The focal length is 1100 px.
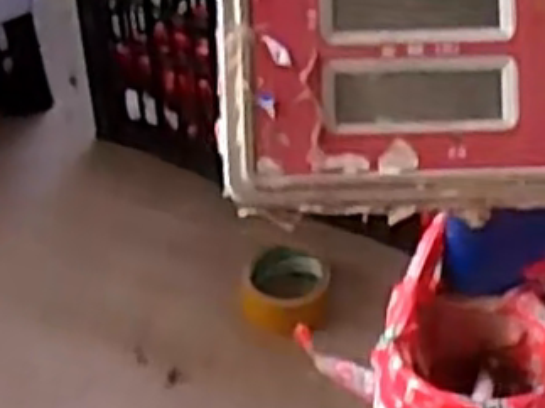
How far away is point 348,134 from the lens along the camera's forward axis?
40.0cm

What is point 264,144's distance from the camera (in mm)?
398

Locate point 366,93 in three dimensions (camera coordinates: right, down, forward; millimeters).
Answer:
(34, -40, 401)

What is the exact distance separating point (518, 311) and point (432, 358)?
4.6 cm

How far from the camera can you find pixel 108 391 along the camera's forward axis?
103.9 centimetres

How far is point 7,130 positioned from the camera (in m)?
1.279

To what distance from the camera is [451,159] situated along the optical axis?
397 millimetres

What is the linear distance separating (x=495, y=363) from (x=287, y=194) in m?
0.177

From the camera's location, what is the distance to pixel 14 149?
4.162 feet

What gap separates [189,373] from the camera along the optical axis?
1053 millimetres

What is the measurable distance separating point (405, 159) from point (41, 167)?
91.1 centimetres

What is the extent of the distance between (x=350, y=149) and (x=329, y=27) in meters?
0.044

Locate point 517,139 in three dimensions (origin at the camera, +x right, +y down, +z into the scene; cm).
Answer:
(9.0, -2.4, 39.9)

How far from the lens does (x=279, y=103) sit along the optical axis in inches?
15.68

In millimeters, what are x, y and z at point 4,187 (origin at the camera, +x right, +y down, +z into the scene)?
(-291, -16, 1232)

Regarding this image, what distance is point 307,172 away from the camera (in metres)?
0.399

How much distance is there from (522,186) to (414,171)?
0.133 ft
